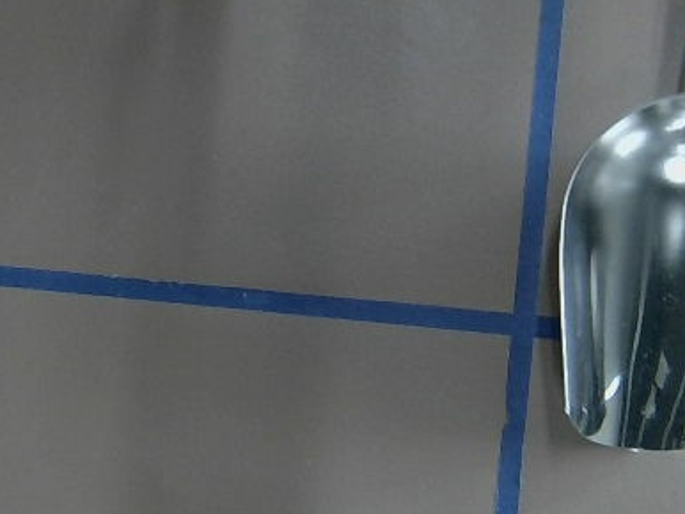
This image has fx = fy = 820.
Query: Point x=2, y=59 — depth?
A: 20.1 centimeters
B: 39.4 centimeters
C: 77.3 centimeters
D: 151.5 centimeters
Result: B
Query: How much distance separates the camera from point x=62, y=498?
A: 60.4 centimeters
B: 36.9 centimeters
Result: B
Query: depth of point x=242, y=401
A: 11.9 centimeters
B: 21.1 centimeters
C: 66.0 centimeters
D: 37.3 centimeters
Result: D
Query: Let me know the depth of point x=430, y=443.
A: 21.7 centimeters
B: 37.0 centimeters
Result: B
